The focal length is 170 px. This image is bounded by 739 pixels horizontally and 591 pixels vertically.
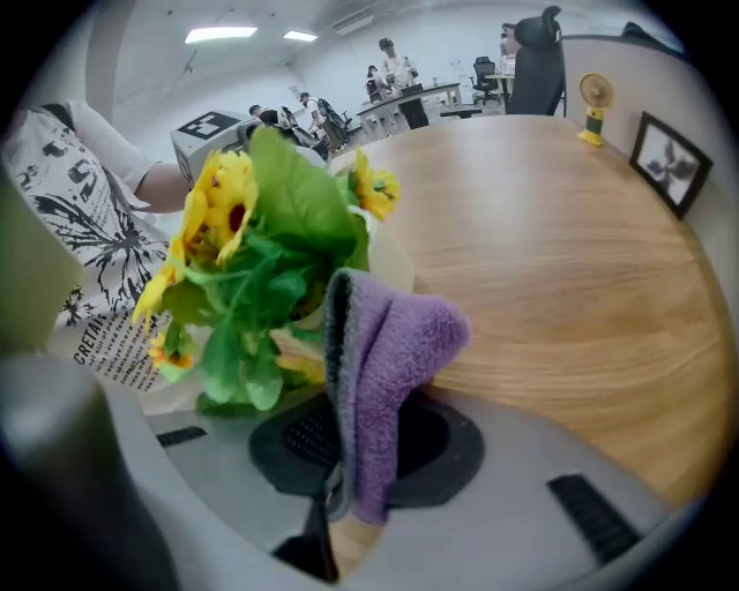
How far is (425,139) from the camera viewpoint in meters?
0.34

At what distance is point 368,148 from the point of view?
44.9cm

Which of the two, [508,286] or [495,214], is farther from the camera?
[495,214]

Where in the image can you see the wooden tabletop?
[577,254]

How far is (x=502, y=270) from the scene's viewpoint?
0.440 ft

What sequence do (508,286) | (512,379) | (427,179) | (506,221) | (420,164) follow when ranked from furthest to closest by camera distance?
(420,164)
(427,179)
(506,221)
(508,286)
(512,379)

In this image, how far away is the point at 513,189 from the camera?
0.17 m

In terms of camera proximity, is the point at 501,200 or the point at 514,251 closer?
the point at 514,251

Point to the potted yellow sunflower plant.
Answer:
(249, 249)

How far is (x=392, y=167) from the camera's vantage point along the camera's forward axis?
1.030 ft

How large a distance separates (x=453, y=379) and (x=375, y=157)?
49.1cm

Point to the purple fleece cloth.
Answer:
[387,358]

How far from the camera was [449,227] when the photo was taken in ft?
0.59

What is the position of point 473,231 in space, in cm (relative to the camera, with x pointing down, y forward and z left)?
(-6.5, 16.6, -11.2)

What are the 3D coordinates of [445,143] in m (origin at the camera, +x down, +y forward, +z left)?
(-0.317, 0.289, -0.161)

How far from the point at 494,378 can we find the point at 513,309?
0.183ft

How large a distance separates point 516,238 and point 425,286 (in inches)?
4.27

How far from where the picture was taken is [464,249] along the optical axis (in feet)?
0.53

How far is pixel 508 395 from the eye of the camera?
3.60 inches

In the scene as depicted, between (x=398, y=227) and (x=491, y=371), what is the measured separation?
0.609 feet
